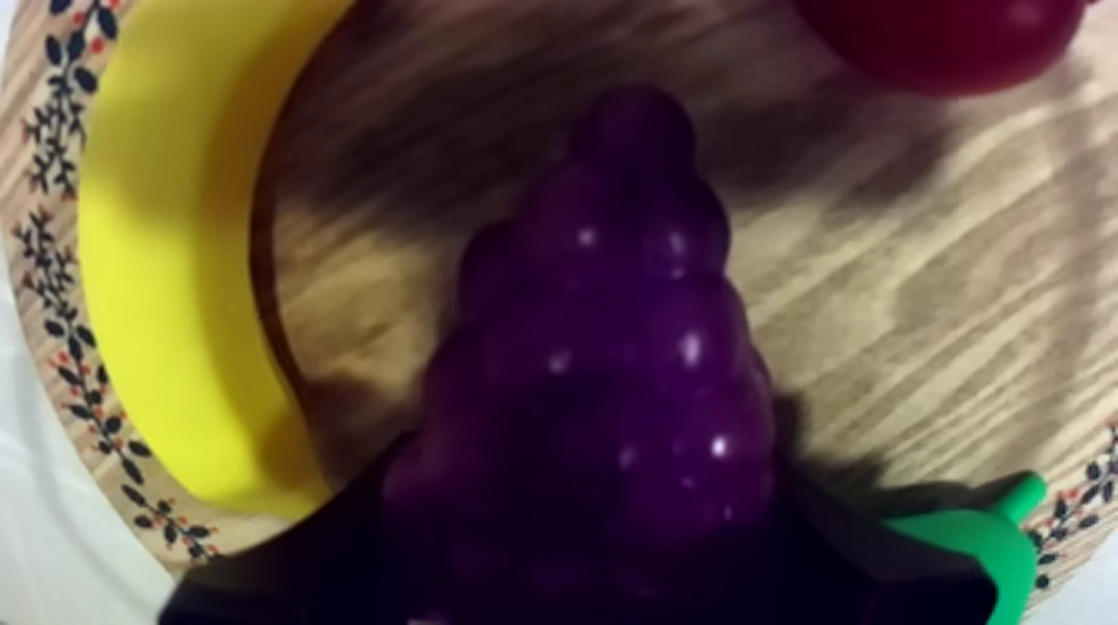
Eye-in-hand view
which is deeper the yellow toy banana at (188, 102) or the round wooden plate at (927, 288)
the round wooden plate

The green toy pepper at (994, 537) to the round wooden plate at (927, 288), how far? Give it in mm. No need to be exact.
64 mm

